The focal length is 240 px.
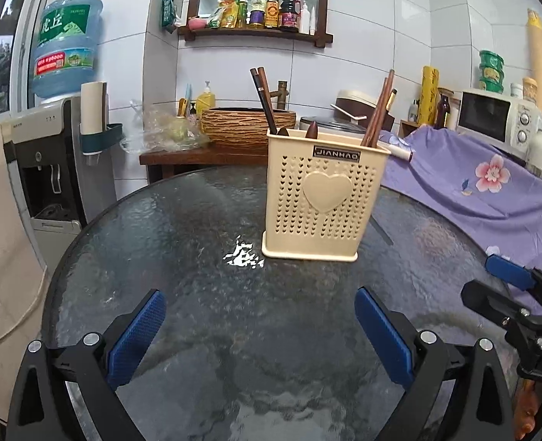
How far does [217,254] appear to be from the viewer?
30.6 centimetres

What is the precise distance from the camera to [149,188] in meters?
0.482

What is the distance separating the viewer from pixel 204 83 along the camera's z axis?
3.368ft

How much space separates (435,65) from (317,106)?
866 millimetres

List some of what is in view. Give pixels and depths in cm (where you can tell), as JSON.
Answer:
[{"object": "water dispenser", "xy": [57, 147]}, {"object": "woven basin", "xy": [248, 125], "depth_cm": 76.1}, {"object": "round glass table", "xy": [192, 309]}, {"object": "cream perforated utensil holder", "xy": [323, 197], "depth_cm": 26.3}, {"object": "microwave", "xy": [500, 120]}]

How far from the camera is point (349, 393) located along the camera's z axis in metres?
0.151

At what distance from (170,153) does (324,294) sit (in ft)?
2.392

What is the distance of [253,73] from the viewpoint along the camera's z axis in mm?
251

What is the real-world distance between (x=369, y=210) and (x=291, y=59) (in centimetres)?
108.5

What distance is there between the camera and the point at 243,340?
0.643 feet

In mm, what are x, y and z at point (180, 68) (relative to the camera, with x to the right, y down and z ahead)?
(-454, -786, 969)

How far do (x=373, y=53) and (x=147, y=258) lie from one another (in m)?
1.413

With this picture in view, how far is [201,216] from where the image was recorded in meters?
0.391

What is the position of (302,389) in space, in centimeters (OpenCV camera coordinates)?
(2.7, 13.7, 15.6)

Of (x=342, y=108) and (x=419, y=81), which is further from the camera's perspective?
(x=419, y=81)

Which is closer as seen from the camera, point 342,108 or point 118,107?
point 118,107

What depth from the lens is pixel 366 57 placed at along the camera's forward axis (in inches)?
39.24

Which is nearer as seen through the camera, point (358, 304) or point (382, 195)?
point (358, 304)
